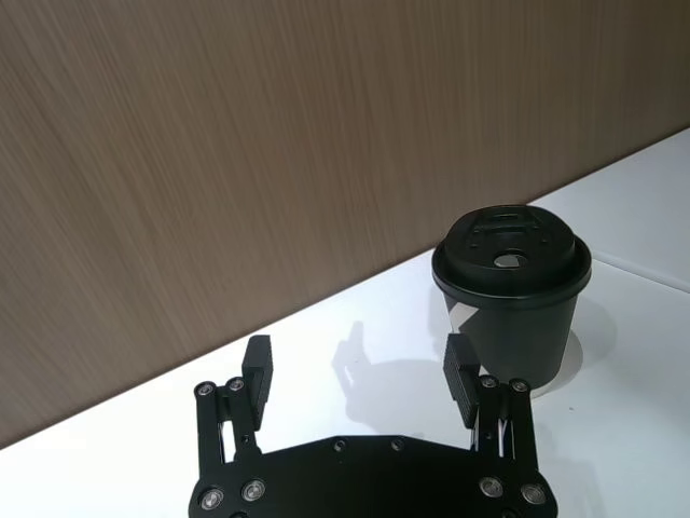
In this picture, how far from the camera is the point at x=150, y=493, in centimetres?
I'd say 27.3 cm.
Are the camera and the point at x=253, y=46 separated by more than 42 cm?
no
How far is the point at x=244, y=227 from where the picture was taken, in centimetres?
It's roughly 36.4 cm from the lens.
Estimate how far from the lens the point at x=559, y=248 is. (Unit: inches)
It's about 9.1 in away.
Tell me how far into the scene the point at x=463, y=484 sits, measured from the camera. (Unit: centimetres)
10.9 cm from the camera.
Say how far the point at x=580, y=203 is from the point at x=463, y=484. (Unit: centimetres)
45.8 cm
